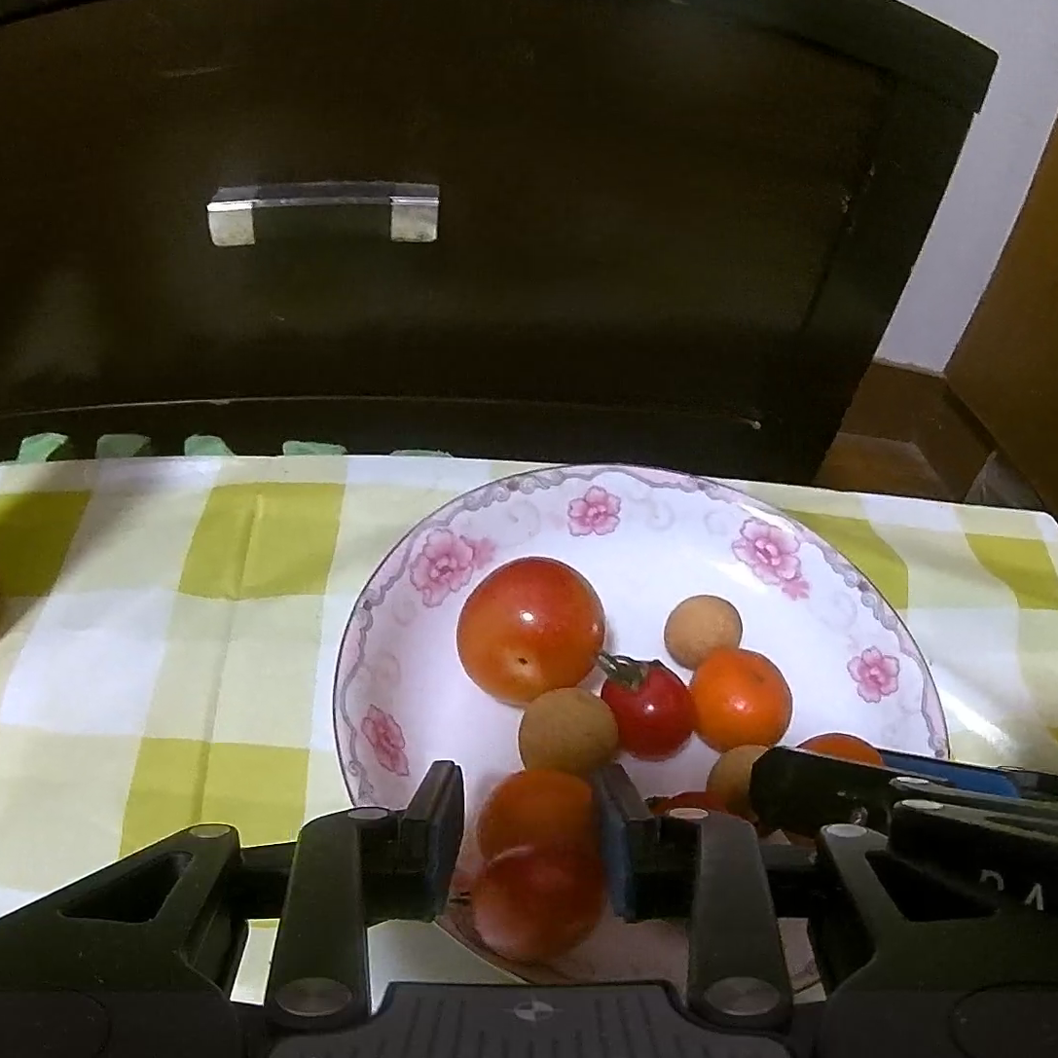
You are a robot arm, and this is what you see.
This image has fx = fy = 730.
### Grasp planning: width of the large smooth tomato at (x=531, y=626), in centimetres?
4.3cm

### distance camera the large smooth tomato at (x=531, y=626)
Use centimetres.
19.7cm

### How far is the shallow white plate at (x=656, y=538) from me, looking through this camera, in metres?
0.261m

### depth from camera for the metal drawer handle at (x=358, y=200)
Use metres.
0.240m

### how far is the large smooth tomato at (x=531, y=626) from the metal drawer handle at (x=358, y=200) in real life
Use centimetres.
18.0cm

